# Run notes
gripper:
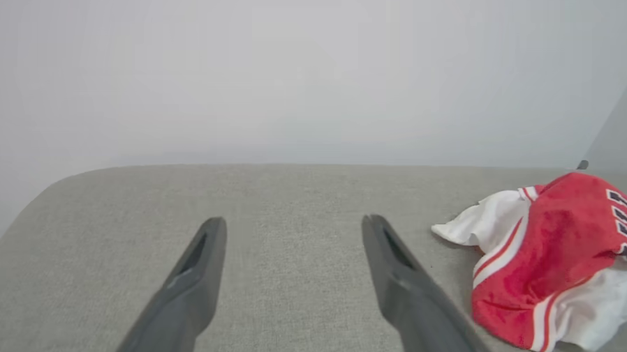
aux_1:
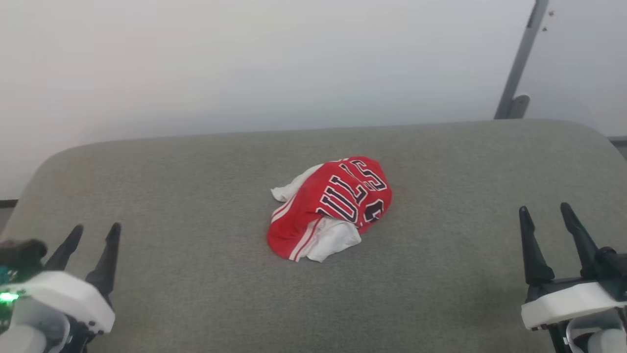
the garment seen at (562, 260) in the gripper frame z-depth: 0.273 metres
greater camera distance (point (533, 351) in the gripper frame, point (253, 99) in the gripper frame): point (253, 99) in the gripper frame
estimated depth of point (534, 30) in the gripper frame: 0.588 metres
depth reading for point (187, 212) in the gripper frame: 0.394 metres
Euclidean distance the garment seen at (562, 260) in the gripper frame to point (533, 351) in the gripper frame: 0.078 metres
